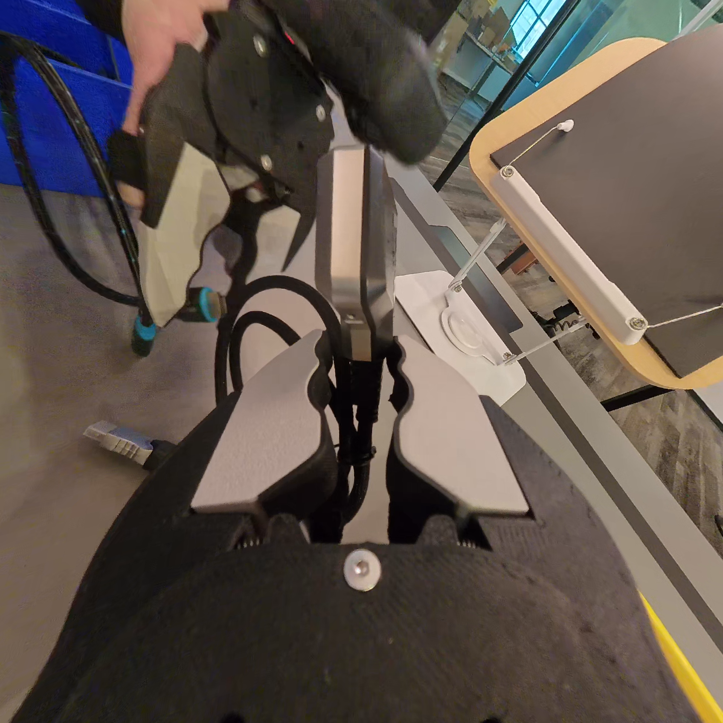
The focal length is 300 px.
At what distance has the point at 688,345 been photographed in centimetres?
26.9

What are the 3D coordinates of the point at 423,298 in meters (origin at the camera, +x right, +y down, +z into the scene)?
(0.091, -0.092, 0.443)

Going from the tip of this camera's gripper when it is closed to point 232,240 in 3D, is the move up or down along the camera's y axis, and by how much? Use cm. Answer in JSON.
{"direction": "up", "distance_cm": 7.8}

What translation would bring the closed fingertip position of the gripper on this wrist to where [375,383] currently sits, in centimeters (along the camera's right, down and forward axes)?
(0.6, 1.9, -2.1)

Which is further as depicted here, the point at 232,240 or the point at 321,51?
the point at 232,240

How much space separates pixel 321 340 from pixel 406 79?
9.1cm

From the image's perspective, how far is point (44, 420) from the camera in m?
0.181

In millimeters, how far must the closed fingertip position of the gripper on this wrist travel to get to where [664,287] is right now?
316

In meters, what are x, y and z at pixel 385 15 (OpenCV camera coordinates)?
(0.008, -0.111, 0.097)

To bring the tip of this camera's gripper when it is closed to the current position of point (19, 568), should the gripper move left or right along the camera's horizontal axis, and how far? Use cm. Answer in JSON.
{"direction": "left", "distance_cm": 16.8}

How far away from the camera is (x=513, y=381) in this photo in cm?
44.9

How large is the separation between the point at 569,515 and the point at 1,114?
0.339 m

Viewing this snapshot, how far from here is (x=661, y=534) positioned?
1.463 ft

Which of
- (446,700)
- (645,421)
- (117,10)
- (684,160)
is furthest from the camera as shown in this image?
(645,421)

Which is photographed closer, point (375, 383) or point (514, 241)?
point (375, 383)

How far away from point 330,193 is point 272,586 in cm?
8.1

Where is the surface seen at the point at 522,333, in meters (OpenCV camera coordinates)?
(0.294, -0.052, 0.555)

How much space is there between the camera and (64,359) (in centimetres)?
20.0

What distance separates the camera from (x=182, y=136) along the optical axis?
13.1cm

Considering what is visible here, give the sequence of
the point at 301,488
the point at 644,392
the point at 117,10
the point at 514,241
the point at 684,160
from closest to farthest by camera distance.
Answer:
the point at 301,488
the point at 117,10
the point at 684,160
the point at 644,392
the point at 514,241

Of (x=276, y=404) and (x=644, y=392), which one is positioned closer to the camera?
(x=276, y=404)

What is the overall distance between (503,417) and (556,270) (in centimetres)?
28.9

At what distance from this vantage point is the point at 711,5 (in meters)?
2.350

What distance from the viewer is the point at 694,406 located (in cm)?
334.8

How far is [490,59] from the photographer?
4751 mm

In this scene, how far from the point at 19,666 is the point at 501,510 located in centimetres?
22.3

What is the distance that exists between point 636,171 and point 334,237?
396 mm
